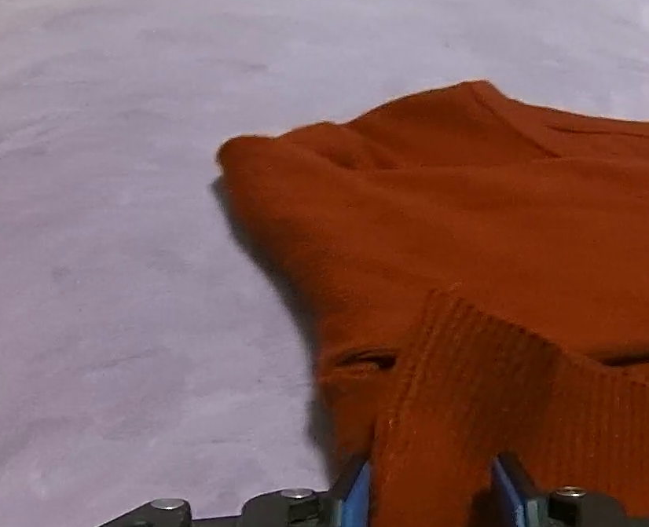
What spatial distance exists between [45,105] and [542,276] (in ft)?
1.014

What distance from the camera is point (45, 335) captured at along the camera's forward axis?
0.211 metres

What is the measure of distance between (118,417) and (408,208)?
0.462ft

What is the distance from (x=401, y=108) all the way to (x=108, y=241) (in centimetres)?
18.4

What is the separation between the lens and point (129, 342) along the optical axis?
0.696ft

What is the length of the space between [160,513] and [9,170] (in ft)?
0.860

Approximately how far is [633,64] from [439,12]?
18.2 cm

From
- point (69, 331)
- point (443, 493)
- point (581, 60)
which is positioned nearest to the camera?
point (443, 493)

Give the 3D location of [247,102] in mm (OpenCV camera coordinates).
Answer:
(-48, -97, 344)

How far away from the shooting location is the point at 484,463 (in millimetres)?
144

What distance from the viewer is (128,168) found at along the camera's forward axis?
29.0cm

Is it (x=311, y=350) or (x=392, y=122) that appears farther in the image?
(x=392, y=122)

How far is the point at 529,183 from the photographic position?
0.875 ft

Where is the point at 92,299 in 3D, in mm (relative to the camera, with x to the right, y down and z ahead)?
(-95, 13, 226)

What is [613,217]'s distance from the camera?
25.5 centimetres

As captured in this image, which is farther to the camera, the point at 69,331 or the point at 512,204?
the point at 512,204

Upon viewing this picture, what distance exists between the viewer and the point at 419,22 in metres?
0.459

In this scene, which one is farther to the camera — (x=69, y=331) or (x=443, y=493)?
(x=69, y=331)

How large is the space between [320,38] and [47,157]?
0.219m

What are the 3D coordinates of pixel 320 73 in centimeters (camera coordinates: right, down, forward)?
(-0.5, -12.6, 37.5)

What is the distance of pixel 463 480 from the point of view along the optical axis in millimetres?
141

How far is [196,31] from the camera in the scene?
16.45 inches

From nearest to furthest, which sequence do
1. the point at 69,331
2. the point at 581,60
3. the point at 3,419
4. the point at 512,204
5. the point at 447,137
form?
the point at 3,419 → the point at 69,331 → the point at 512,204 → the point at 447,137 → the point at 581,60
